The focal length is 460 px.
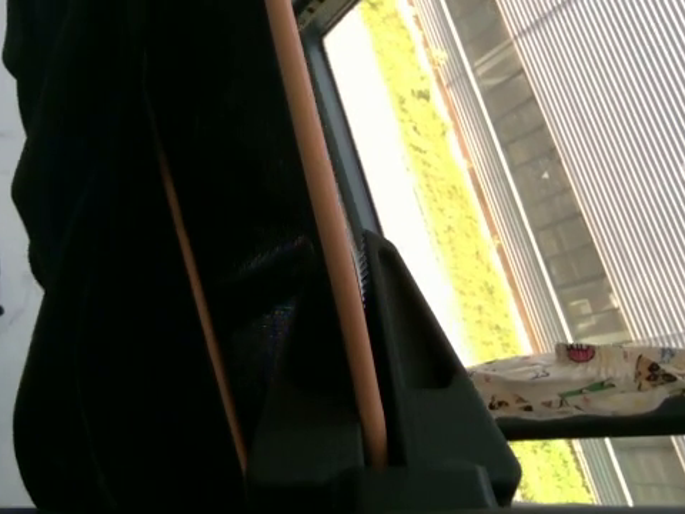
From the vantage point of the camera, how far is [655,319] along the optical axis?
3.719 m

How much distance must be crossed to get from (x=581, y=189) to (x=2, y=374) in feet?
13.237

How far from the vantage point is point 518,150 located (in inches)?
159.92

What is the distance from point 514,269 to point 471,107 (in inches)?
59.37

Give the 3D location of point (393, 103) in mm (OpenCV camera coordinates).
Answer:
(453, -1394, 4239)

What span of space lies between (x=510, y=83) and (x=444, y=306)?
1.959 meters

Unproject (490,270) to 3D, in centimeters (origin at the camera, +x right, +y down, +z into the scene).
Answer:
(134.8, 12.5, 434.3)

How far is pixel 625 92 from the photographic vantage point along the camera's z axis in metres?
3.463

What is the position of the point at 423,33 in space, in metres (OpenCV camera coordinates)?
(0.740, -2.070, 4.327)

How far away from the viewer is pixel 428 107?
4.290 meters

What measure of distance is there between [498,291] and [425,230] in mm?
873

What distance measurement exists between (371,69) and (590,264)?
2.523m

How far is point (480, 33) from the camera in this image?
13.094 feet

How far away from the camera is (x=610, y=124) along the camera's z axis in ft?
11.753

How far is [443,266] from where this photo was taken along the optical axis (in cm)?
433.1

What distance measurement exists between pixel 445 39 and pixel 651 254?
2.447 m

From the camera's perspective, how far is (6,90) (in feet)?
2.810

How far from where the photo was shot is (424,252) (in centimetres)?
426.8
